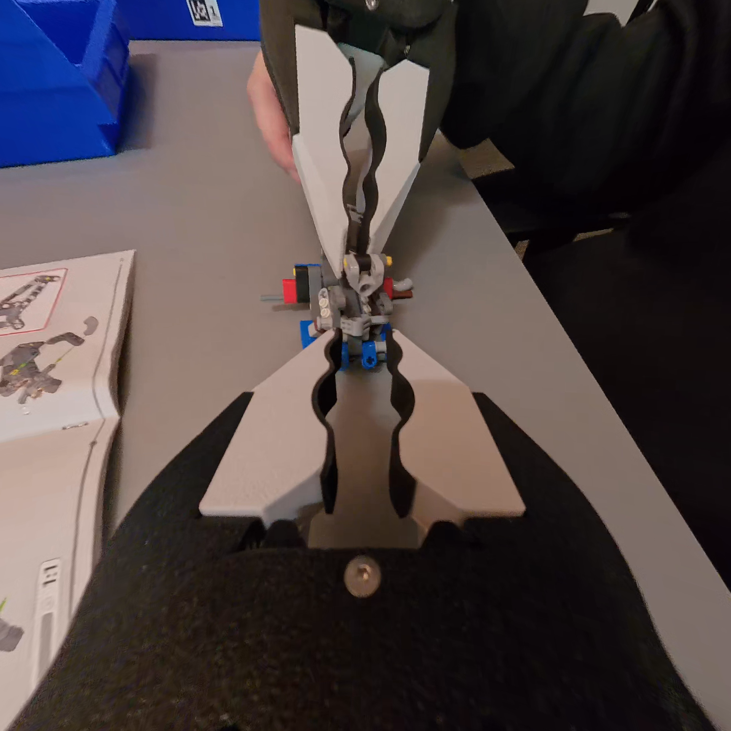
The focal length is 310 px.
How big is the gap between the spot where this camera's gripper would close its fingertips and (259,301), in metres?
0.10

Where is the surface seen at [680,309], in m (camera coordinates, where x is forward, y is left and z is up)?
(0.186, -0.191, 0.034)

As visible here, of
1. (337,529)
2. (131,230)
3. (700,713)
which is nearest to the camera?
(700,713)

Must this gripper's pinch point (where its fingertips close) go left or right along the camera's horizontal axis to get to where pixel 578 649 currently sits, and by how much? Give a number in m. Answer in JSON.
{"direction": "right", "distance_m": 0.030}

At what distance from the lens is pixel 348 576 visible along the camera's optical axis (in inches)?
2.00

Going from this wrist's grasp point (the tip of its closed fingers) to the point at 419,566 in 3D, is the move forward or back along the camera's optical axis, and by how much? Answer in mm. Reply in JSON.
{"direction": "back", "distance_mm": 102}

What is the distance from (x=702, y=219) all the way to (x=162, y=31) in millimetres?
696

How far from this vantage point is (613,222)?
310 mm

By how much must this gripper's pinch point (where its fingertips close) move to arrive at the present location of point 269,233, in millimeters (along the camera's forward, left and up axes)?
(91, 77, 91)

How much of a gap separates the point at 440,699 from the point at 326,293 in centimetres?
14.9

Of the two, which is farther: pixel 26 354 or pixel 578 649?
pixel 26 354

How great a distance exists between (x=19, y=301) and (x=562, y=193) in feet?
1.42

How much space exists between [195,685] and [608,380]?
248 millimetres

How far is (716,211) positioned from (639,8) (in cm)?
75.8

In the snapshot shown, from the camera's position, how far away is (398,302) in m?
0.22

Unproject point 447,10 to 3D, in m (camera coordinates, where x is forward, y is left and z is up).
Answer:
(0.146, -0.039, 0.169)

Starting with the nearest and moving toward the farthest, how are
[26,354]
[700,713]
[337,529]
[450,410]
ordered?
[700,713], [450,410], [337,529], [26,354]

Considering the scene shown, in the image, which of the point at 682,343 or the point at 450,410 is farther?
the point at 682,343

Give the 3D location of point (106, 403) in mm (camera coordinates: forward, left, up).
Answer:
(170, 144, -21)

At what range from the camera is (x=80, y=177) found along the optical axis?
0.27 m

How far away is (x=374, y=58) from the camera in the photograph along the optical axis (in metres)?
0.16

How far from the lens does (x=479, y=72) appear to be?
0.21 metres

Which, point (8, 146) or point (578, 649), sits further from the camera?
point (8, 146)

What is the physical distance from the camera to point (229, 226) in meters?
0.25

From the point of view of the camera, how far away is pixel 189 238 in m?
0.24

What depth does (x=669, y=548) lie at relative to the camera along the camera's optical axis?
0.15 meters

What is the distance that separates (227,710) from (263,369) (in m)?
0.17
